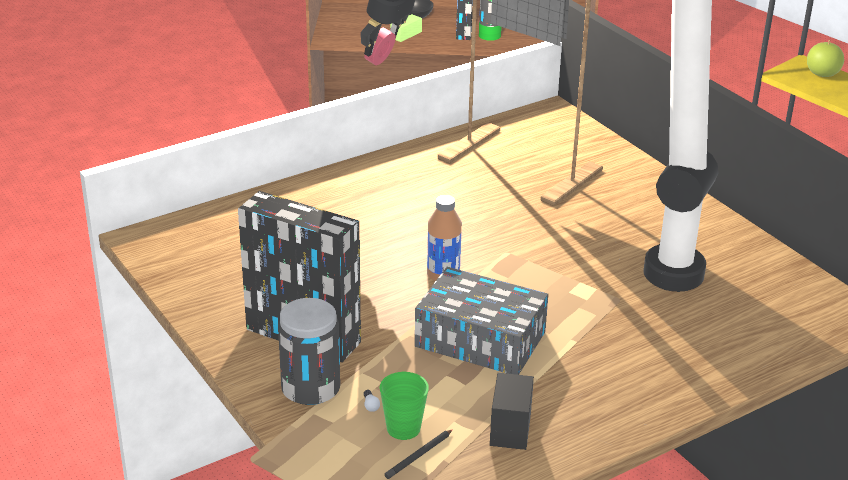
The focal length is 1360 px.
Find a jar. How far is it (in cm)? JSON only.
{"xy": [309, 351], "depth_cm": 188.5}
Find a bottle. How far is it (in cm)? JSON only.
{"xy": [443, 237], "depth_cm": 215.6}
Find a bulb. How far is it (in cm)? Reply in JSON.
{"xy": [371, 401], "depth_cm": 192.4}
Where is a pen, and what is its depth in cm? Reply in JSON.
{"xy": [417, 454], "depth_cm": 185.2}
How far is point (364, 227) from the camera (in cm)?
233.6
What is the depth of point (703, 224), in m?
2.361
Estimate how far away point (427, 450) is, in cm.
186.4
